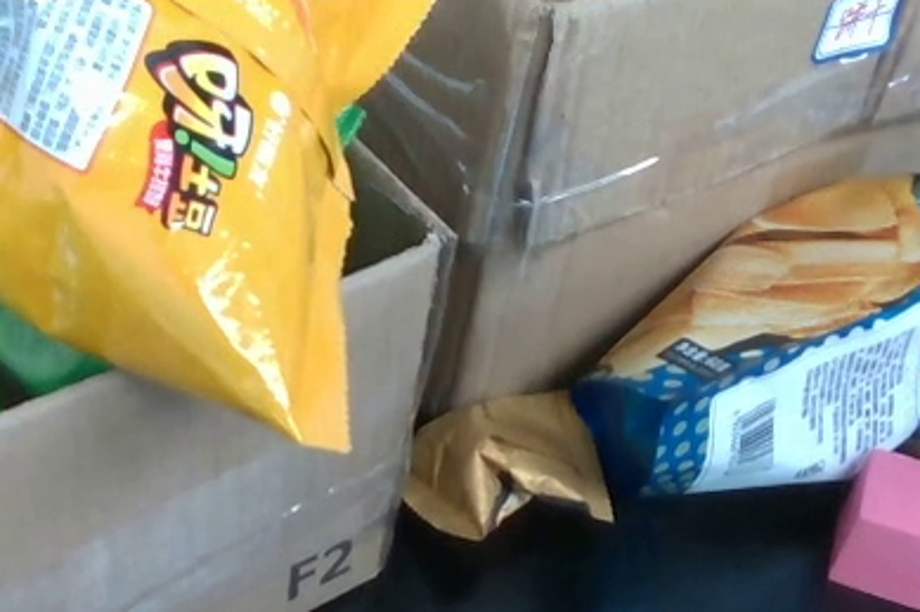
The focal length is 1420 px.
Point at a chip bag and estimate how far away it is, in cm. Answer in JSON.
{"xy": [838, 320], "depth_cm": 49.2}
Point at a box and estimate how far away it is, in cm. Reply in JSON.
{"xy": [112, 532], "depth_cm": 38.6}
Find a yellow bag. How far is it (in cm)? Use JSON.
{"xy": [81, 72], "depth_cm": 31.4}
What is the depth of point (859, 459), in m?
0.52
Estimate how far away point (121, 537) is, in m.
0.39
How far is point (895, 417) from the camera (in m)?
0.52
